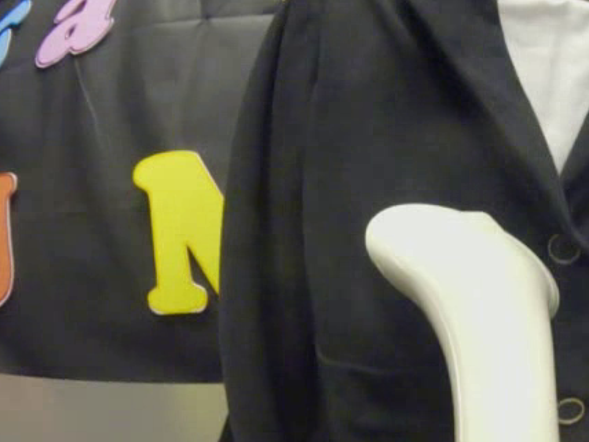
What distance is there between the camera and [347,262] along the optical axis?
0.247 meters

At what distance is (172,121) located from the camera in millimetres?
705

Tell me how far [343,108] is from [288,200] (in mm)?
73

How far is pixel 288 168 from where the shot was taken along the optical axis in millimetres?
289

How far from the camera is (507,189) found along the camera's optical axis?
223 mm

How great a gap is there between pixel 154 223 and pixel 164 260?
71 millimetres

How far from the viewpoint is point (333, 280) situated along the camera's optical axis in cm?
25.0

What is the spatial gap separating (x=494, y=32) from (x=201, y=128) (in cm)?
53.7

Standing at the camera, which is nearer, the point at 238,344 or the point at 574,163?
the point at 574,163

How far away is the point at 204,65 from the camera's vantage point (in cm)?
69.4

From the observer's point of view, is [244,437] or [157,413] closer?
[244,437]

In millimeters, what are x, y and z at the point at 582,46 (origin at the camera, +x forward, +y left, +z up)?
(242, -177, 152)

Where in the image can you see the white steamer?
[491,400]

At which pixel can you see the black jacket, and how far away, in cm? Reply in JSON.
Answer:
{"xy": [395, 124], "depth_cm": 24.5}

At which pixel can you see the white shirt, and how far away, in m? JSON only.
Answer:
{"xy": [566, 64], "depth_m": 0.244}

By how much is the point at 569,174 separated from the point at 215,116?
58.0cm

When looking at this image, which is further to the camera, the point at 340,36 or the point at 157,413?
the point at 157,413

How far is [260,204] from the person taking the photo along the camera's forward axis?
29.6 centimetres

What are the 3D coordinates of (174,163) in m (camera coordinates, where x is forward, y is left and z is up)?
(0.715, 0.212, 0.112)

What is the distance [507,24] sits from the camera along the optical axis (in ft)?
0.833
